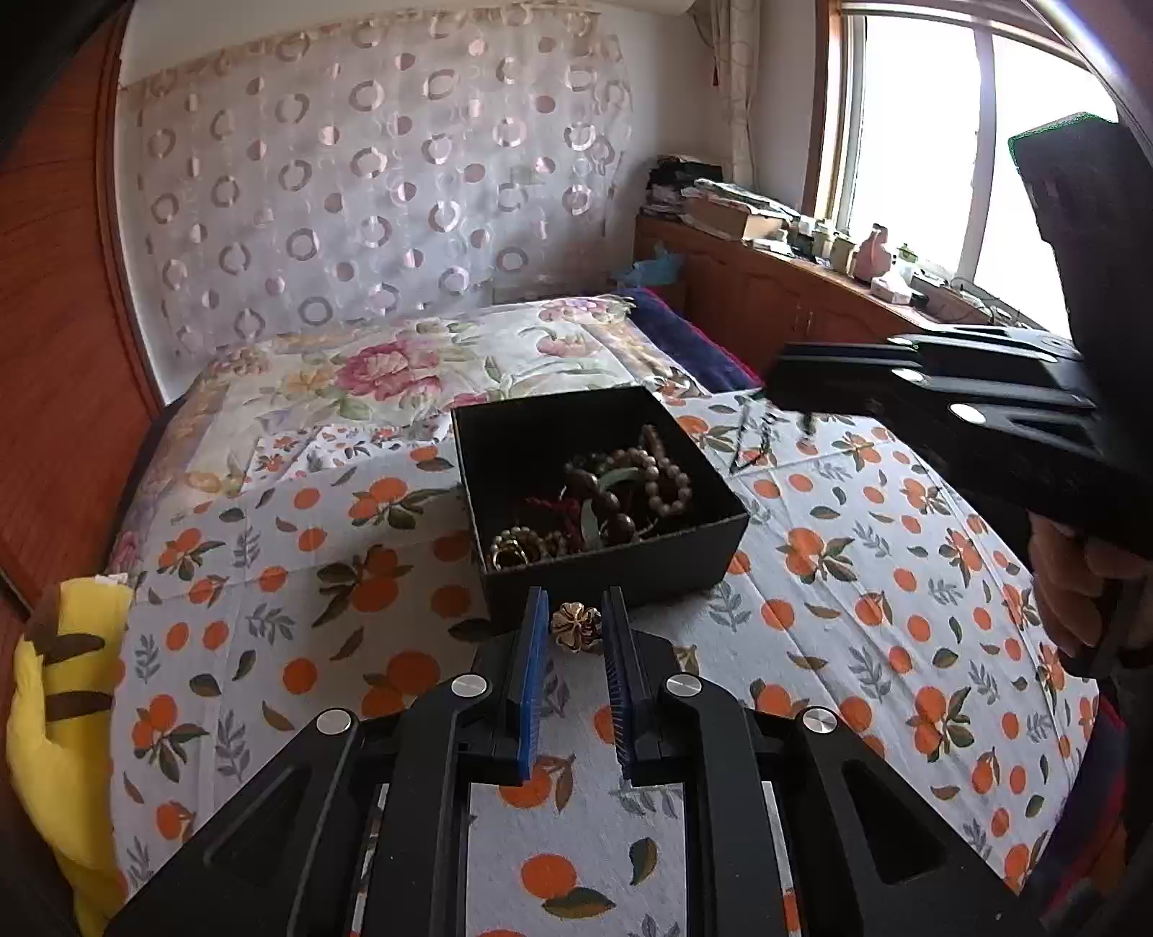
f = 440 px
In the wrist camera image, does the box located at <514, 447> need to be moved right or left to be at the orange-print cloth located at <866, 597>?
Right.
Check this for me: is the box located at <514, 447> narrower than 0.2 metres? Answer yes or no.
Yes.
If the robot picked up the orange-print cloth located at <866, 597>, which way would it have to carry it in the image to reach the box located at <514, 447>, down or up?
Up.
